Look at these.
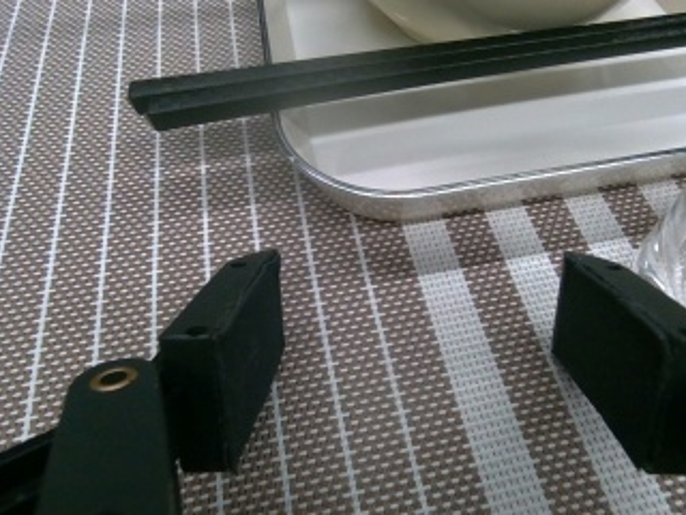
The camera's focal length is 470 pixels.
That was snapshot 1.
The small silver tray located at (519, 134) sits 13.4 centimetres from the camera.
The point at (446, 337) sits 10.6 centimetres from the camera.
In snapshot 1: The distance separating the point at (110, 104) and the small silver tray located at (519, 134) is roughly 12.8 centimetres.
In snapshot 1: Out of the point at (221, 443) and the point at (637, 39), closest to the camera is the point at (221, 443).
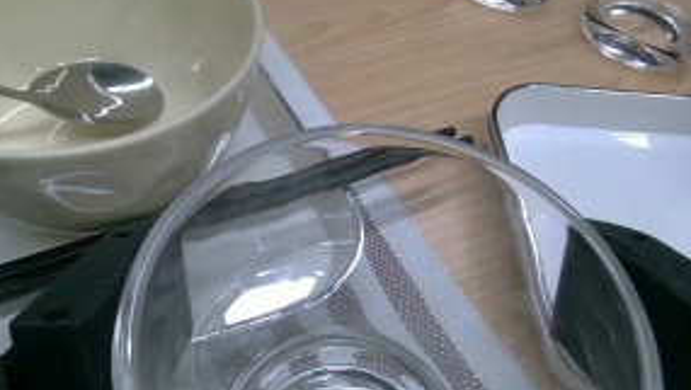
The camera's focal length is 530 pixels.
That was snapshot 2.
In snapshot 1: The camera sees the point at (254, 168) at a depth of 13.5 centimetres.
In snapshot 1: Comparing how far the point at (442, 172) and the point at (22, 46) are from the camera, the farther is the point at (22, 46).
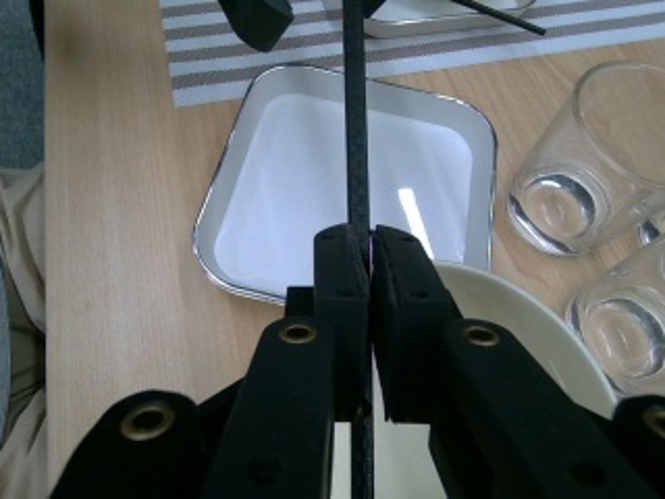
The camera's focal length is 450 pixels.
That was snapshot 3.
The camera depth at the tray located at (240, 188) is 25.7 centimetres.
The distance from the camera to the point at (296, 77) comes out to 28.0 centimetres.
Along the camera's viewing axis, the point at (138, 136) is 27.1 centimetres out.
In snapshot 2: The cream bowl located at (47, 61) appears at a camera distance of 20.4 centimetres.
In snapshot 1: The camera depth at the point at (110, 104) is 15.2 centimetres.
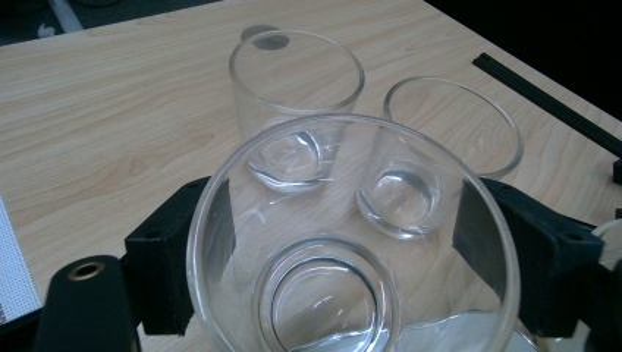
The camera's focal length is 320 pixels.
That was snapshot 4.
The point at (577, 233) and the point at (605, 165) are 31.1 centimetres apart.
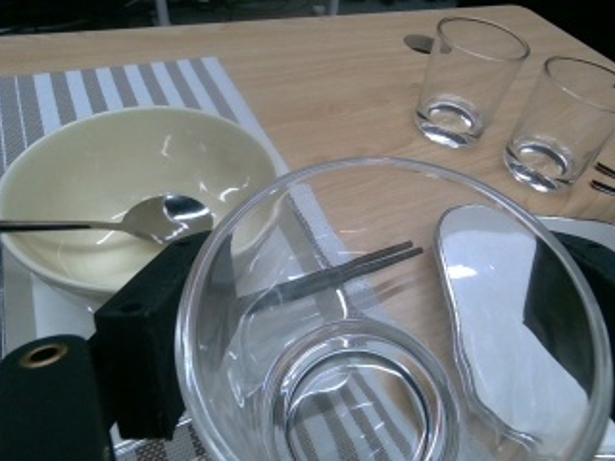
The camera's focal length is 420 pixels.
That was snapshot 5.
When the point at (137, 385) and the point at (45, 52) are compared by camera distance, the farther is the point at (45, 52).
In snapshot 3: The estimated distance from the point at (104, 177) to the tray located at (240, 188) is 7.9 centimetres.
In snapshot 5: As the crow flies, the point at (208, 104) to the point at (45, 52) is 15.6 centimetres.
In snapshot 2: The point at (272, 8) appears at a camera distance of 29.6 centimetres.
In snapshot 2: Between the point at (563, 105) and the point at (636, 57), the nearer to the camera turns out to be the point at (563, 105).
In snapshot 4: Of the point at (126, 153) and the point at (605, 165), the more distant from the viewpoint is the point at (605, 165).
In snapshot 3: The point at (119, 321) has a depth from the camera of 22.5 centimetres.
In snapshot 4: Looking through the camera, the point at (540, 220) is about 7.2 centimetres away.
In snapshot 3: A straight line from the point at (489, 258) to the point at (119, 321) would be 19.1 centimetres long.
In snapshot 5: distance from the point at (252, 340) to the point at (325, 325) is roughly 3.2 centimetres
